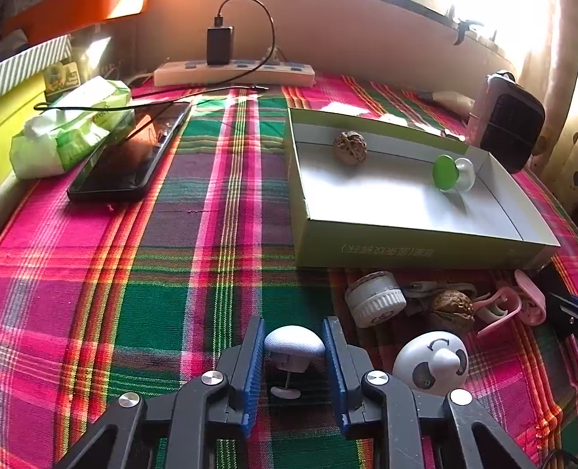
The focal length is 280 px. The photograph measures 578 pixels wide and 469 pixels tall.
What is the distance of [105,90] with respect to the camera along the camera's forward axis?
223 millimetres

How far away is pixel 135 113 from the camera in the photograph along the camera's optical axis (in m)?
0.254

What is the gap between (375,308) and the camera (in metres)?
0.115

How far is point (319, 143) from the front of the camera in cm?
24.8

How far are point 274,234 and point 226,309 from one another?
0.057 metres

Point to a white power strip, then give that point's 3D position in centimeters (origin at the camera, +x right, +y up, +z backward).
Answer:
[234,70], at (-8.2, 24.8, -35.8)

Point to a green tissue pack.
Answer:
[69,129]

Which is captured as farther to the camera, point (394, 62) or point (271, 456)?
point (394, 62)

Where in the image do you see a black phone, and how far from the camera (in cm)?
(132, 156), 19.7 cm

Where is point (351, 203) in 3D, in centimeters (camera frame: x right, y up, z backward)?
(4.5, 2.3, -19.7)

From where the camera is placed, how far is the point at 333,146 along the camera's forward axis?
22.6 centimetres

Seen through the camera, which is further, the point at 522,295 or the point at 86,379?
the point at 522,295

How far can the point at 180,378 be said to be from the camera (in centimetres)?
10.4

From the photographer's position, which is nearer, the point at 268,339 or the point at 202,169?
the point at 268,339

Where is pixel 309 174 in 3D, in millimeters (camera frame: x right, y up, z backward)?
(15, 47, -214)

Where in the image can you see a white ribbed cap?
[375, 298]

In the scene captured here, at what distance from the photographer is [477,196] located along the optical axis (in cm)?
24.0

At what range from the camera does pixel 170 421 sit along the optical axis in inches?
2.33

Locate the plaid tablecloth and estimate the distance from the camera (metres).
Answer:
(114, 291), 0.127 metres

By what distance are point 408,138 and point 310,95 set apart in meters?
0.178

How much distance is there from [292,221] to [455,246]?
0.328 ft

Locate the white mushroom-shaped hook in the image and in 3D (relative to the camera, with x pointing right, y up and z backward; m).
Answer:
(294, 347), at (0.002, -0.044, -0.102)

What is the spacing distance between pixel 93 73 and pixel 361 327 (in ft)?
1.688
